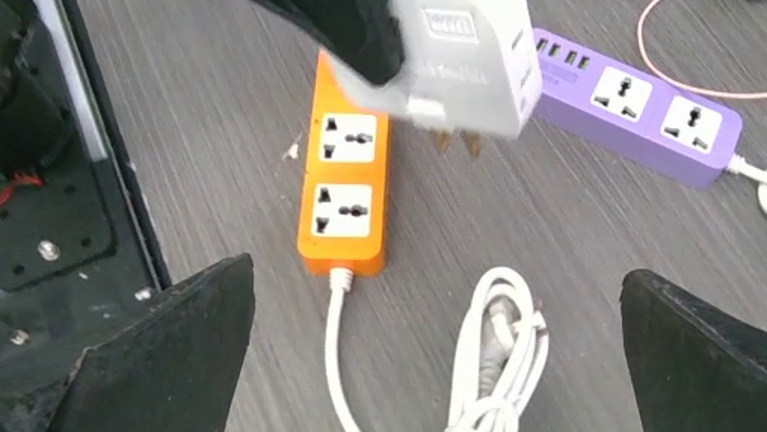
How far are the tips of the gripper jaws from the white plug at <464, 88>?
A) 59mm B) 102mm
A
